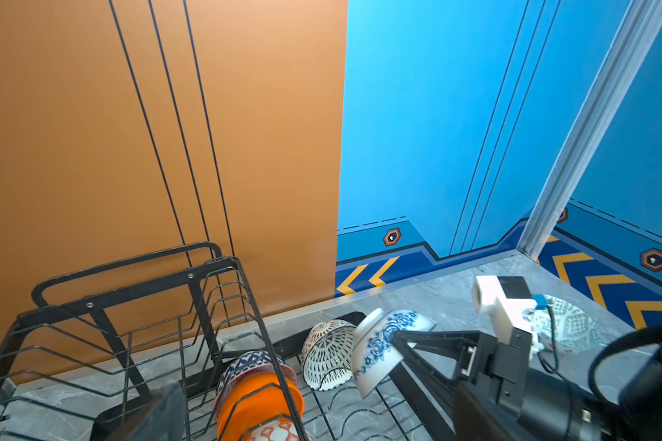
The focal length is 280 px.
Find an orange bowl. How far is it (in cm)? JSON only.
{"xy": [263, 406], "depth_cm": 33.8}
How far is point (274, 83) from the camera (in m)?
0.383
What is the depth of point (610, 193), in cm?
61.7
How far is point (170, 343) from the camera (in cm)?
54.7
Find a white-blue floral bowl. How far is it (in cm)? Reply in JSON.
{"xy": [375, 356], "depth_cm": 28.4}
